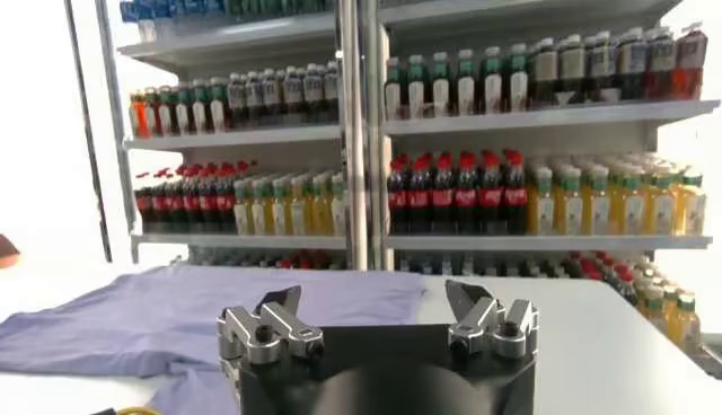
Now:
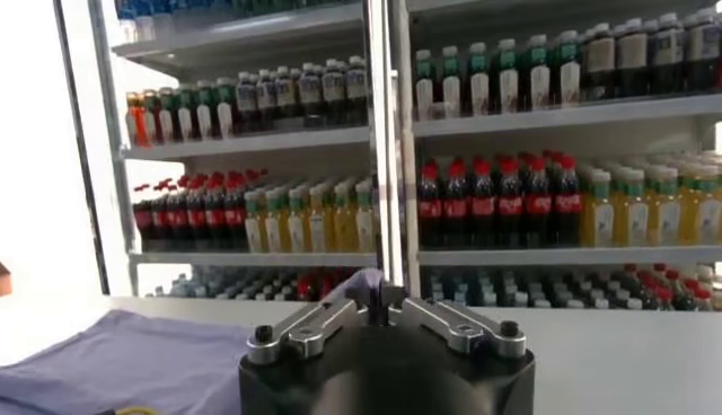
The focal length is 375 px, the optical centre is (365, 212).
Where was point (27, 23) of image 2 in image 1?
out of view
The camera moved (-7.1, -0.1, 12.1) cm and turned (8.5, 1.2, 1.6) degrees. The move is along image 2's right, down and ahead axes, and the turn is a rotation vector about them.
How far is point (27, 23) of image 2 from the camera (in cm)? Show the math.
Same point in image 1: out of view, so can't triangulate
Depth ≈ 199.9 cm
